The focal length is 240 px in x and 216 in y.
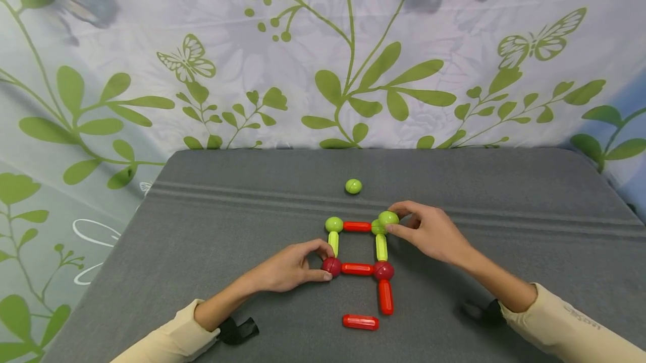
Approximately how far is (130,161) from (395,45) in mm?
695

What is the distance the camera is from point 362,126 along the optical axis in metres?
0.554

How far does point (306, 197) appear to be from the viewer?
1.710 feet

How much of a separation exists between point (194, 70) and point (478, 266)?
1.933 ft

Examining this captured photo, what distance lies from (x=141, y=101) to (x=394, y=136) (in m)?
0.596

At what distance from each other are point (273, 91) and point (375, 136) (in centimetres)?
26.3

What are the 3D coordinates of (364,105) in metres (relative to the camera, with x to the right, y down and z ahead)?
(0.097, -0.181, 0.503)

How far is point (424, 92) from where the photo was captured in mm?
461

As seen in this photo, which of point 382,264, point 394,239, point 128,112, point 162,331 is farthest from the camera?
point 128,112

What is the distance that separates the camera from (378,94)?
481 millimetres

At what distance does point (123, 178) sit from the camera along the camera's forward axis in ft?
1.985

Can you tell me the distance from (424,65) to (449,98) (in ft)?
0.315

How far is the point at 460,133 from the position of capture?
1.835ft

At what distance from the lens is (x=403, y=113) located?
510mm

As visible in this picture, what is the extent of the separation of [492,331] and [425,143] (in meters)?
0.417

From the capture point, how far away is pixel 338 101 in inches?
19.62

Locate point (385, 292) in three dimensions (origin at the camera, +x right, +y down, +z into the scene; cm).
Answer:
(10.2, 18.8, 36.3)

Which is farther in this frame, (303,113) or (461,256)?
(303,113)

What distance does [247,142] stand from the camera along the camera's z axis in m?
0.623

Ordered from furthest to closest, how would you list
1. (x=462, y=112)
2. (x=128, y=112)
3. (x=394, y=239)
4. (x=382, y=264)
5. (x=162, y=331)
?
(x=128, y=112)
(x=462, y=112)
(x=394, y=239)
(x=382, y=264)
(x=162, y=331)

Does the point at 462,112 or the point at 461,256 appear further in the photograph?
the point at 462,112

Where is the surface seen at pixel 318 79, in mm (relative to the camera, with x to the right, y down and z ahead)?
(0, -222, 458)

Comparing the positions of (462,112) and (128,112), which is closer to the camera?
(462,112)
